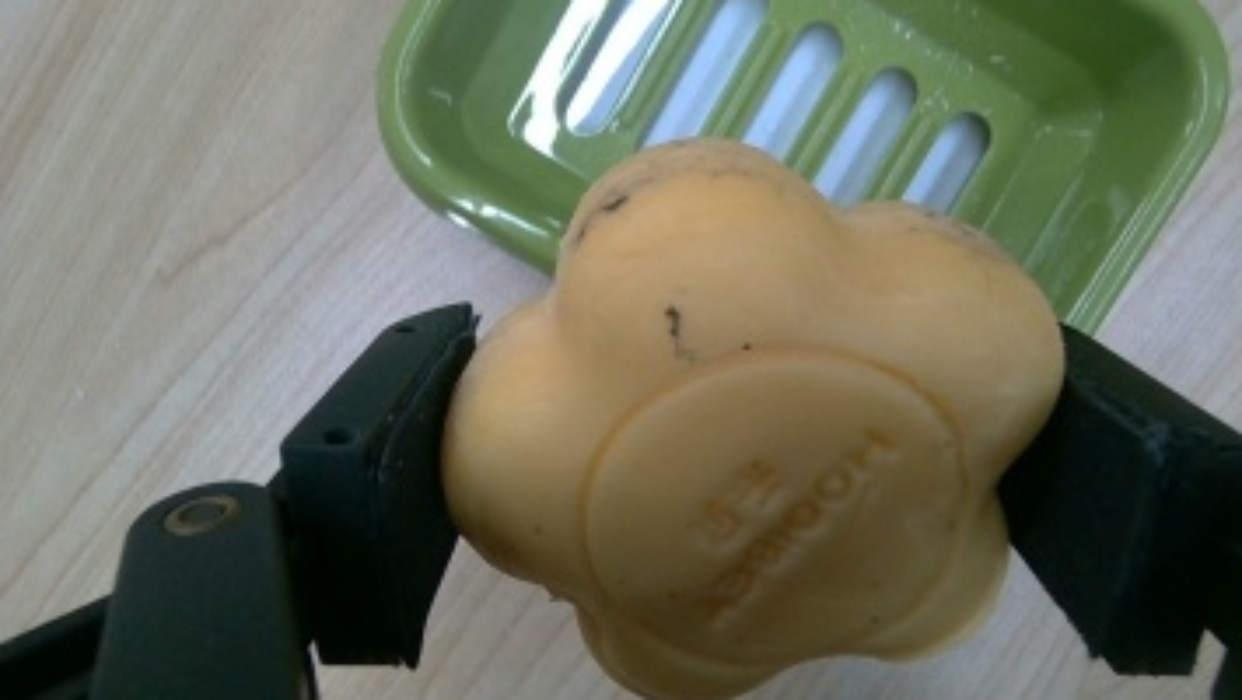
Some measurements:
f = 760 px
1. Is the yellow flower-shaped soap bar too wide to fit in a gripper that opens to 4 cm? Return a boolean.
true
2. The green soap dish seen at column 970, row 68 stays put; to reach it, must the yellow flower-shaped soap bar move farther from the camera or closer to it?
farther
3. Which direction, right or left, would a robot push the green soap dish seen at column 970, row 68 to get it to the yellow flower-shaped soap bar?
left
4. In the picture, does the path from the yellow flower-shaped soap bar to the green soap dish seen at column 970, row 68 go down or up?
up
